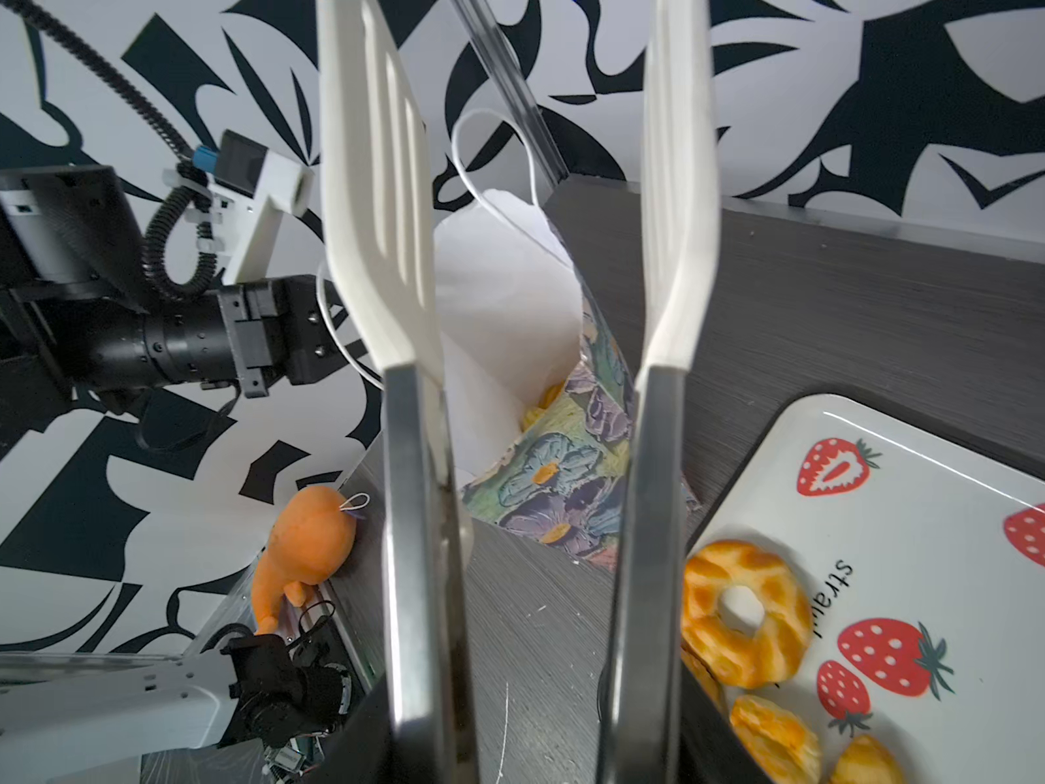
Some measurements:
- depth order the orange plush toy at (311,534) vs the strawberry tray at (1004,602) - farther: the orange plush toy
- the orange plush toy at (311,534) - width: 0.09 m
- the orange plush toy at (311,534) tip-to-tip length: 0.21 m
